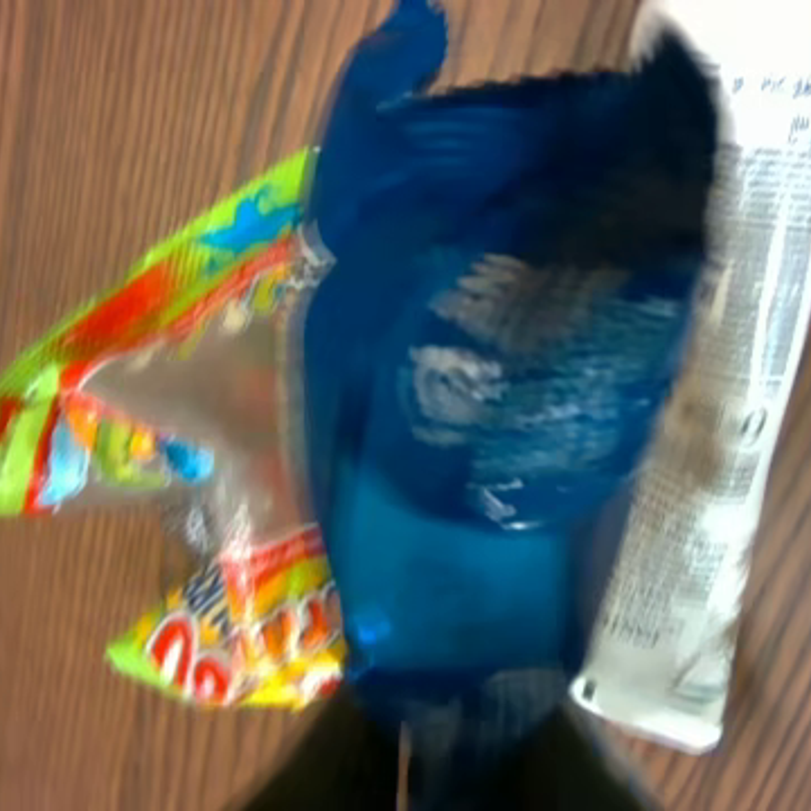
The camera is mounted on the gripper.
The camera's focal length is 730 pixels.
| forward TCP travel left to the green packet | 4 inches. |
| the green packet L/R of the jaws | Left. |
